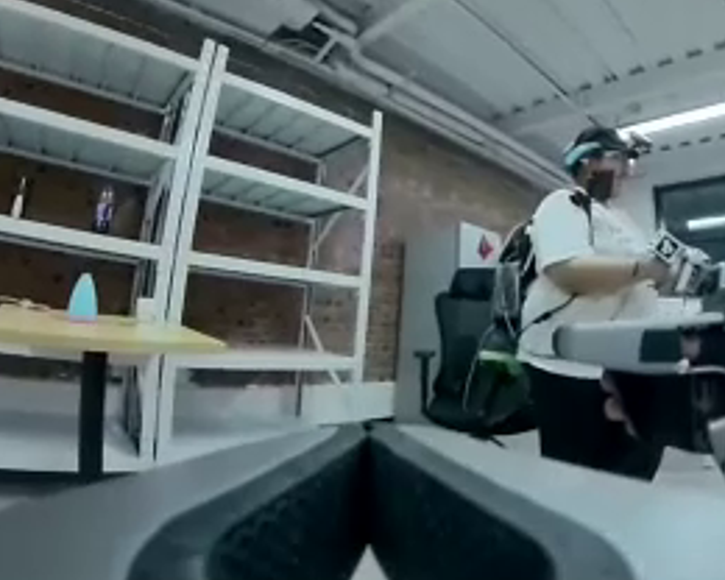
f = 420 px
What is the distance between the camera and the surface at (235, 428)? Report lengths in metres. 2.178 m
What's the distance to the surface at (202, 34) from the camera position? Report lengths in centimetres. 221.2 cm
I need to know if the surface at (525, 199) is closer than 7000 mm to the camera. yes
